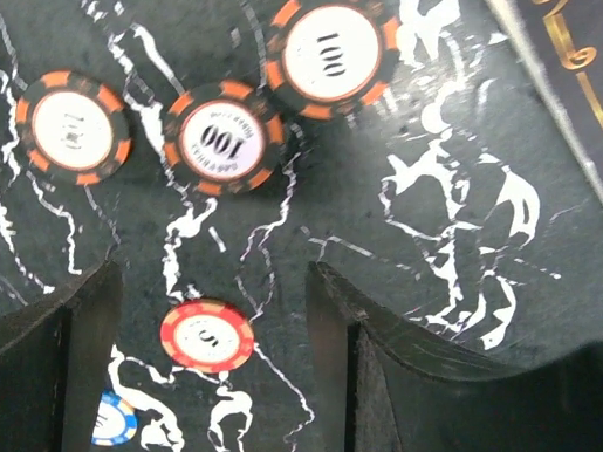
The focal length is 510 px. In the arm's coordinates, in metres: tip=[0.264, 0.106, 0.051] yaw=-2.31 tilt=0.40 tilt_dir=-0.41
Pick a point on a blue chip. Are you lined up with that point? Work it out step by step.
Blue chip: pixel (116, 425)
Spot straight below the gripper: (228, 208)
Error right in the image ≈ -0.056 m
Error up in the image ≈ -0.126 m
Image right, in the arm's axes = (cos(yaw), sin(yaw)) = (cos(-2.31), sin(-2.31)) = (-0.674, -0.739)
Image up, in the arm's axes = (-sin(yaw), cos(yaw)) = (0.739, -0.674)
Move = error right × image right + error up × image up = -0.056 × (-0.674, -0.739) + (-0.126) × (0.739, -0.674) = (-0.055, 0.126) m
Target = tip + move = (0.264, 0.106) + (-0.055, 0.126) = (0.209, 0.232) m
Distance to move = √((-0.055)² + 0.126²) = 0.137 m
Lined up (within 0.02 m)? 0.137 ≥ 0.02, so no
